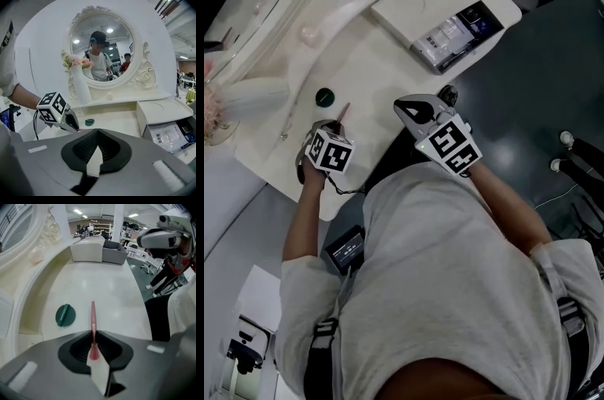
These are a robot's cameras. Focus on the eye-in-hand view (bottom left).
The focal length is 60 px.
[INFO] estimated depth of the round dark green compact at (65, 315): 0.13m
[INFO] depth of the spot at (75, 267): 0.22m
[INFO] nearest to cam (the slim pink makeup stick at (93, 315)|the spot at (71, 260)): the slim pink makeup stick at (93, 315)
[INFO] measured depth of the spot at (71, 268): 0.22m
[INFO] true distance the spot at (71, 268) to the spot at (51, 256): 0.11m
